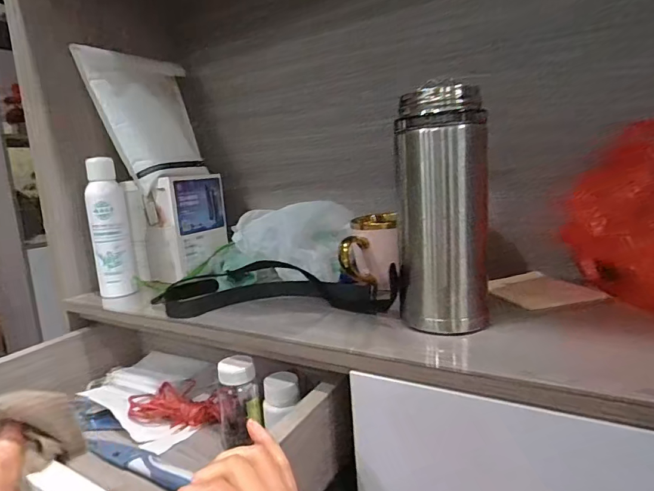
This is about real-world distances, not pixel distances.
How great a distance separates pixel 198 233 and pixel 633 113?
1.844 feet

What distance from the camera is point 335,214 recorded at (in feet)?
1.889

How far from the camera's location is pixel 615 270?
0.463m

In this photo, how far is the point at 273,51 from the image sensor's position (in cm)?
72.7

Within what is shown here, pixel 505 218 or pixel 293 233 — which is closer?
pixel 293 233

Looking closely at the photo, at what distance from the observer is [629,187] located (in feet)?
1.237

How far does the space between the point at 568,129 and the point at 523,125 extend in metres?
0.097

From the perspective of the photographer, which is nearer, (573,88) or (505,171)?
(573,88)

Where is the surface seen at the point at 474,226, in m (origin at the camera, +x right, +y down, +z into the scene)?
(0.131, -0.017, 0.388)

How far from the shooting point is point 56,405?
0.893 ft

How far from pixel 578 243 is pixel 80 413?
2.109 feet

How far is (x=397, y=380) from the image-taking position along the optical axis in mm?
349

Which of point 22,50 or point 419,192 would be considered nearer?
point 419,192

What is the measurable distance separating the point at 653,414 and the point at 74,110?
70.9cm

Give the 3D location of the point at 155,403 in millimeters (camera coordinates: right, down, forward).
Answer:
(-211, 193, 501)

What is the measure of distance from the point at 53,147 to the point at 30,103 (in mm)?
63

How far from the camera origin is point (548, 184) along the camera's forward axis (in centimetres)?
52.5

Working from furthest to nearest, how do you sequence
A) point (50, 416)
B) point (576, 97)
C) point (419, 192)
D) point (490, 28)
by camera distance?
point (490, 28)
point (576, 97)
point (419, 192)
point (50, 416)

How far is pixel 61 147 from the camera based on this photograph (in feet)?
1.878

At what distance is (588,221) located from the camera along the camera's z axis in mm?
460

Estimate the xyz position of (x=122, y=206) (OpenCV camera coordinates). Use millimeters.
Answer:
(-293, -56, 581)

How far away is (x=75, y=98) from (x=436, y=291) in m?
0.565

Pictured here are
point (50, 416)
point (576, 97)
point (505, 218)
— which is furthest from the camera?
point (505, 218)
